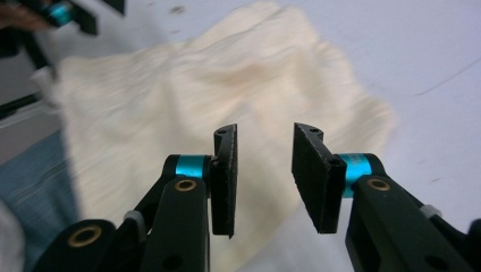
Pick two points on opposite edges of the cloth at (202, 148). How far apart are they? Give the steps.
Actual size ~ 26.3 cm
Edges: (74, 186), (375, 98)
Apparent size = sqrt((375 - 74)**2 + (186 - 98)**2) = 314 px
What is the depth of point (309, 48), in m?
0.26
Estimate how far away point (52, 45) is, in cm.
33.4
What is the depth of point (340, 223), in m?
0.15
